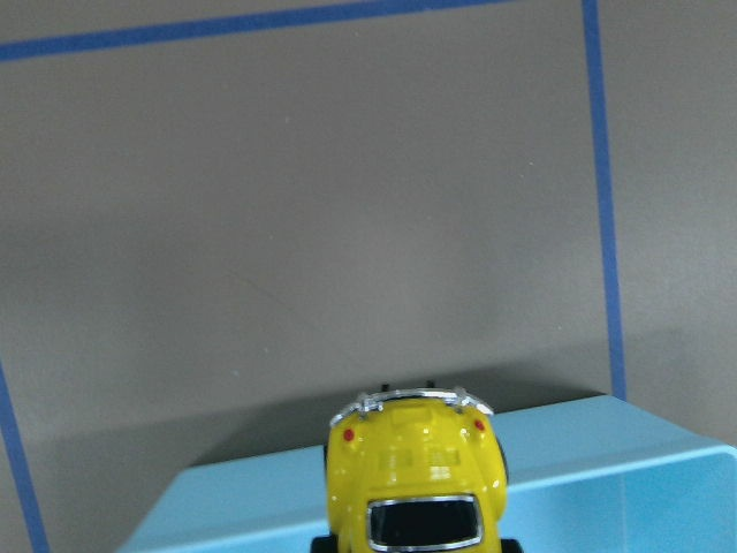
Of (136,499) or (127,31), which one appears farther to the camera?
(136,499)

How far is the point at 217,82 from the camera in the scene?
320 mm

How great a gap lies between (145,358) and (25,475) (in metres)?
0.11

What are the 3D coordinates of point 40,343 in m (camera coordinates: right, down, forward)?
(-0.206, 0.044, 0.333)

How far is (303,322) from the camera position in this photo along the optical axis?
0.34 m

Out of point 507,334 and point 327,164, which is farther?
point 507,334

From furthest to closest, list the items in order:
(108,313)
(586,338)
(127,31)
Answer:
(586,338) → (108,313) → (127,31)

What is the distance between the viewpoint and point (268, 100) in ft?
1.06

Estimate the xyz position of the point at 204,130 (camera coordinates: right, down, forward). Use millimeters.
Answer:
(-100, -88, 324)

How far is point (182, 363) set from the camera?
0.34 m

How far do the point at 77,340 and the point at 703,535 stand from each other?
1.278 feet

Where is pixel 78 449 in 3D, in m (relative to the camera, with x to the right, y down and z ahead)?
(-0.188, 0.114, 0.344)

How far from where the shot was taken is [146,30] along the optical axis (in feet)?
1.02

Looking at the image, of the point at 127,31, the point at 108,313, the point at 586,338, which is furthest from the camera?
the point at 586,338

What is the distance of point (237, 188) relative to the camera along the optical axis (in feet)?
1.08

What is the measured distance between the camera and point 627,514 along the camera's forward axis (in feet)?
1.16

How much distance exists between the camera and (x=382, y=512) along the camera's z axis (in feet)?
0.52

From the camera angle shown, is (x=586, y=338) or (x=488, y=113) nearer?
(x=488, y=113)

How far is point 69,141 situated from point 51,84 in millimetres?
34

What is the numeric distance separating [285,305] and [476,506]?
21.2 centimetres

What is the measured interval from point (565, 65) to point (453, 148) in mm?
87

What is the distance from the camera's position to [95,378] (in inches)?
13.33

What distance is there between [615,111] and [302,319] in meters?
0.24
